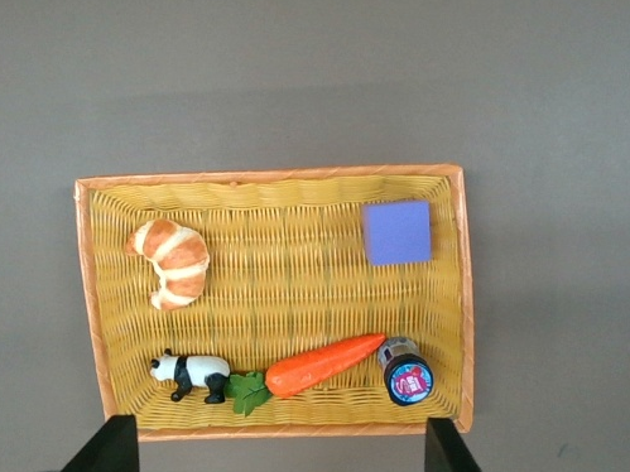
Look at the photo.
### Estimate depth: the point at <385, 400>. Answer in a sentence.
From the lens, the point at <385, 400> is about 551 mm away.

### At what distance from the camera does the point at <559, 319> appear? Answer in a sentence.
The estimated depth of the point at <559, 319> from the camera is 571 mm.

### The point at <171, 1> is how far from the camera? Answer in a sentence.
In this image, the depth of the point at <171, 1> is roughly 547 mm.

### what is distance of the point at <107, 369> to the camera
Answer in a sentence.
The distance between the lens and the point at <107, 369> is 517 mm.

### Tell me the distance between the camera and the point at <347, 141>. Answer in a sentence.
The point at <347, 141> is at a depth of 557 mm.

### Less than 1000 mm between the lens and the point at <515, 80>? Answer yes or no.
Yes

